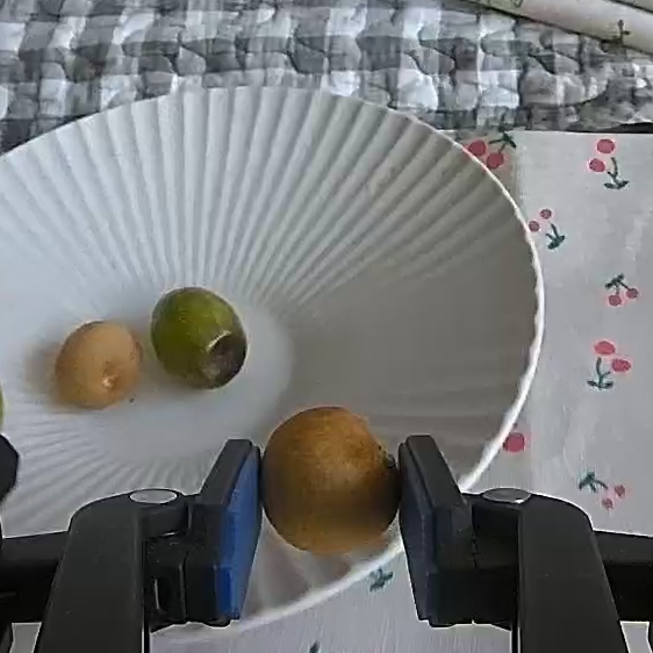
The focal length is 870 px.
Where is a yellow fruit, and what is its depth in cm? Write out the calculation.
Location: (329, 476)
Endpoints: (329, 408), (329, 554)
Size in pixels = 554 - 408 = 146 px
Physical size ≈ 2.4 cm
Depth = focal length · physical size / size in pixels = 870 · 2.4 / 146 = 14.3 cm
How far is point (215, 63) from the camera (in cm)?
34.8
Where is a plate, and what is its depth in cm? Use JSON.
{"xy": [374, 262], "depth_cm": 27.5}
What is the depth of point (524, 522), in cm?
9.3
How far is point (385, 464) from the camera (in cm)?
13.4
